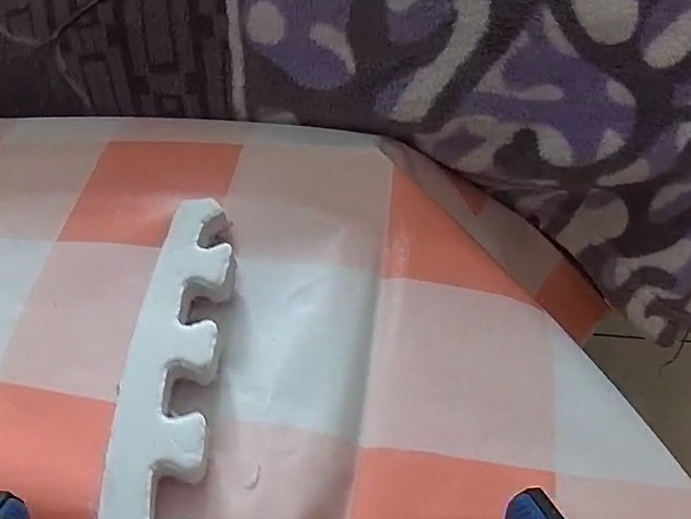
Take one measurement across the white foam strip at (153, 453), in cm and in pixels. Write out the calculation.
Physical span ≈ 2.5 cm
Edge pixels: (106, 450), (207, 458)
Span in the image = √((207 − 106)² + (458 − 450)²) = 101 px
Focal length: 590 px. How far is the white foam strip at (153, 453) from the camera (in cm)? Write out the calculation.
Distance from the camera = focal length × physical span / span in the image = 590 × 2.5 / 101 = 14.6 cm
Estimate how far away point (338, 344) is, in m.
0.17
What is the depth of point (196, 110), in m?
0.25
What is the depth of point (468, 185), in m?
0.26
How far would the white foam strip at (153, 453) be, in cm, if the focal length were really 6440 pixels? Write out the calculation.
Distance from the camera = focal length × physical span / span in the image = 6440 × 2.5 / 101 = 159.4 cm
